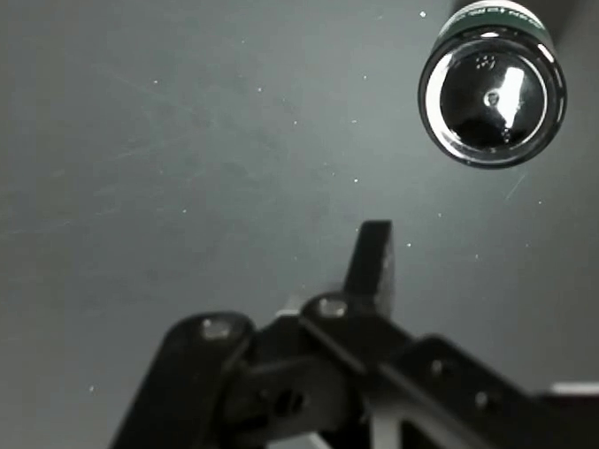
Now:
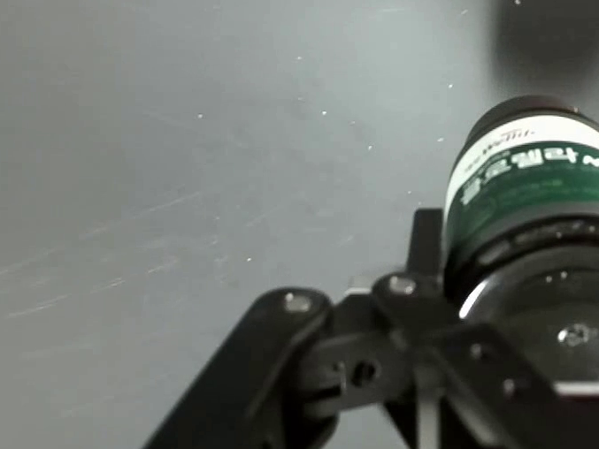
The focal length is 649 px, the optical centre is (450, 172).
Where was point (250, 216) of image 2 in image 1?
[190, 173]
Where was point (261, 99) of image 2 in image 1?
[208, 73]
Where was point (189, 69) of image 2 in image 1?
[150, 42]
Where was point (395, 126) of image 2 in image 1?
[317, 107]
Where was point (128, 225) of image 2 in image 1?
[83, 171]
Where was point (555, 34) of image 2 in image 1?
hidden
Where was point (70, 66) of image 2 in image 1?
[50, 29]
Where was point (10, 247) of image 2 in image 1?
out of view
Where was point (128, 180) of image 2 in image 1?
[88, 132]
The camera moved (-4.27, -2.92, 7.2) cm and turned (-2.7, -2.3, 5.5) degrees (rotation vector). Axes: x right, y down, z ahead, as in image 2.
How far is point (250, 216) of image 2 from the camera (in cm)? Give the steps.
Same point in image 1: (190, 173)
Lens distortion: small
With the camera's turn undone = (190, 173) rotated by (2.7, 2.3, -5.5) degrees = (220, 166)
Disparity in y = 166 - 216 = -50 px
Pixels from centre = 166 - 172 = -6 px
Depth = (focal length * move down - pixels from centre * move ahead) / disparity = (649 * (-2.92) - (-6) * 7.2) / (-50) = (-1895.08 - (-43.2)) / (-50) = -1851.88 / (-50) = 37.0 cm
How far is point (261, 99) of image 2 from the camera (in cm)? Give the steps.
Same point in image 1: (208, 73)
Lens distortion: small
With the camera's turn undone = (208, 73) rotated by (2.7, 2.3, -5.5) degrees = (226, 65)
Disparity in x = 226 - 261 = -35 px
Pixels from centre = 226 - 450 = -224 px
Depth = (focal length * move right - pixels from centre * move ahead) / disparity = (649 * (-4.27) - (-224) * 7.2) / (-35) = (-2771.23 - (-1612.8)) / (-35) = -1158.43 / (-35) = 33.1 cm
